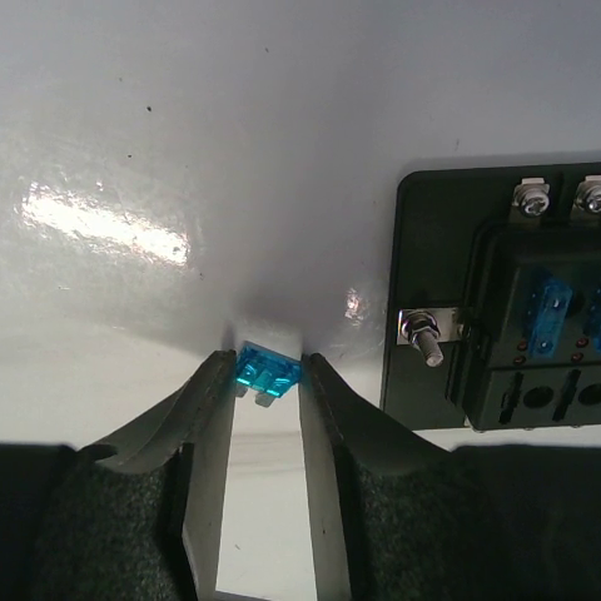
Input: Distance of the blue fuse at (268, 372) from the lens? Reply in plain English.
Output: I'd estimate 14.7cm.
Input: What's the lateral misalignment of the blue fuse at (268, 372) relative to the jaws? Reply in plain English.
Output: Something like 0.3cm to the right.
